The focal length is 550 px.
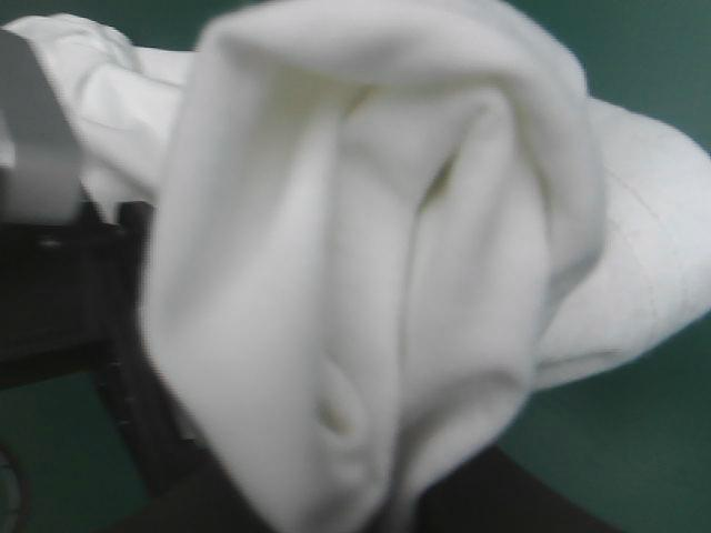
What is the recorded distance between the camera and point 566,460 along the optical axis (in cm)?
20.4

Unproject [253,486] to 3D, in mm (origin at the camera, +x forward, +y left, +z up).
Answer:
(68, 12, -31)

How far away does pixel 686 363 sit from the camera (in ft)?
0.601

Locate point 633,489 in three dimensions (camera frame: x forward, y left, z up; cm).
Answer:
(19.2, -9.7, -8.6)

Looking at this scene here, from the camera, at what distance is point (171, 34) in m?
0.310

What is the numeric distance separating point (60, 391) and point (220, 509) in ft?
1.178

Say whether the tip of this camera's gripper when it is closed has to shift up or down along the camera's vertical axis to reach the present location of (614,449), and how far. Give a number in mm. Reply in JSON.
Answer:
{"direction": "down", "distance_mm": 41}

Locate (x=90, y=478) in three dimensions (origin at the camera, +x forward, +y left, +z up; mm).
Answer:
(353, 168, -152)

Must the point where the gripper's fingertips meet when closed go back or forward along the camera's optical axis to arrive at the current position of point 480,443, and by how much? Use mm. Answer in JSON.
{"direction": "back", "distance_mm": 41}

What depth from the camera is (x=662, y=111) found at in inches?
7.17

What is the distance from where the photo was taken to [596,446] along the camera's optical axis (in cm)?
19.8

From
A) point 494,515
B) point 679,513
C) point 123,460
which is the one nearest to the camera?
point 494,515

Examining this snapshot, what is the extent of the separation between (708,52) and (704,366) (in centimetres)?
10.1

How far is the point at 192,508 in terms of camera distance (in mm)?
63

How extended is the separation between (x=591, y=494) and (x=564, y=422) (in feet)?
0.085

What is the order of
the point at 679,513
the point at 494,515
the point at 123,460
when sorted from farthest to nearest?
the point at 123,460
the point at 679,513
the point at 494,515

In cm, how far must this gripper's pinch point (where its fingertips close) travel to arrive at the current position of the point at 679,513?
13.8

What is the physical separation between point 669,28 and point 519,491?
17.0 cm

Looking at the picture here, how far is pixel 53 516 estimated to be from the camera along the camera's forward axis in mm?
373

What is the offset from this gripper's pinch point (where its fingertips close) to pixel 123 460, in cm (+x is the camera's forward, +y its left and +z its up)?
(21.3, 14.1, -10.1)

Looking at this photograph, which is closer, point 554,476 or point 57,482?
point 554,476

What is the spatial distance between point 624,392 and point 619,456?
0.075 feet

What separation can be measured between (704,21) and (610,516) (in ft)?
0.557

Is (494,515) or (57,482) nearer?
(494,515)

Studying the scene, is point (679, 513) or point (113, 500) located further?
point (113, 500)

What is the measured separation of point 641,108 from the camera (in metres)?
0.185

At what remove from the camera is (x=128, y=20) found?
33.1cm
